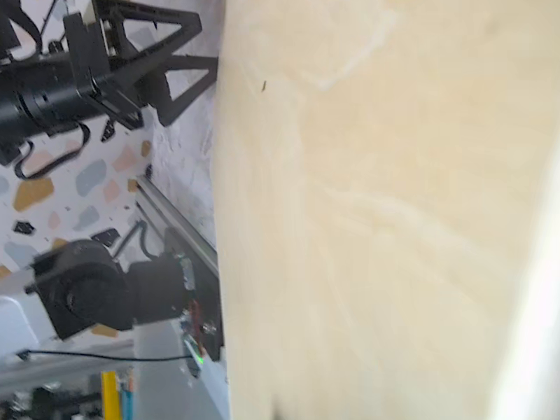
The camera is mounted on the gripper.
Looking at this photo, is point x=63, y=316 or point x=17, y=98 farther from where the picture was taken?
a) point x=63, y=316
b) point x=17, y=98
a)
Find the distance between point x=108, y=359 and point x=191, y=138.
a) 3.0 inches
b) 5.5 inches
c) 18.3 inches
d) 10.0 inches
c)
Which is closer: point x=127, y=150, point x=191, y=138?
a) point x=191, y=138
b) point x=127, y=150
a)
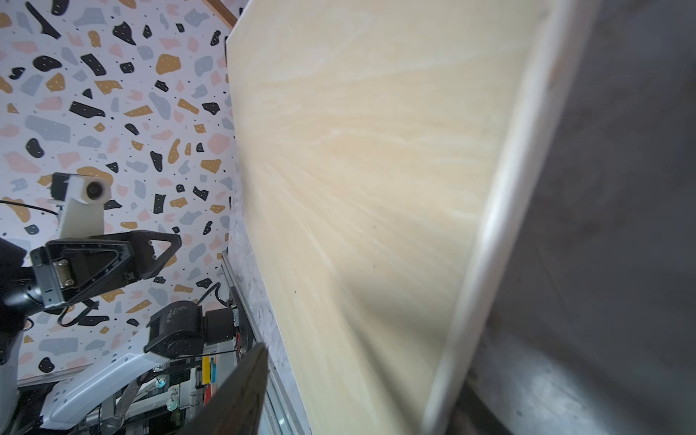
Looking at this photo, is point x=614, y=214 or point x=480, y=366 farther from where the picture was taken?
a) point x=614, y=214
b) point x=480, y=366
b)
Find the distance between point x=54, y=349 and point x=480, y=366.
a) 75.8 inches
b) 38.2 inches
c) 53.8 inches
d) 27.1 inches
b)
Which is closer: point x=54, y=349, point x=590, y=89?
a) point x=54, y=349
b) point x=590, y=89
b)
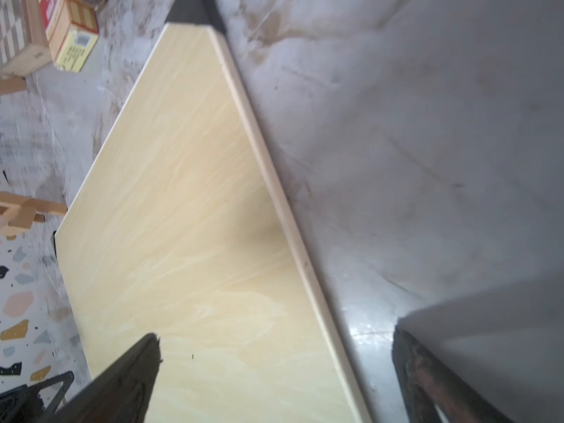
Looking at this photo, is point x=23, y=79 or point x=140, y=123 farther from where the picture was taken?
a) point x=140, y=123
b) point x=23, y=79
b)
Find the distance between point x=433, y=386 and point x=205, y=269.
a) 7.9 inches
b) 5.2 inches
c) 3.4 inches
b)
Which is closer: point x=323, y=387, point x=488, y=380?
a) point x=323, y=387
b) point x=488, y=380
b)
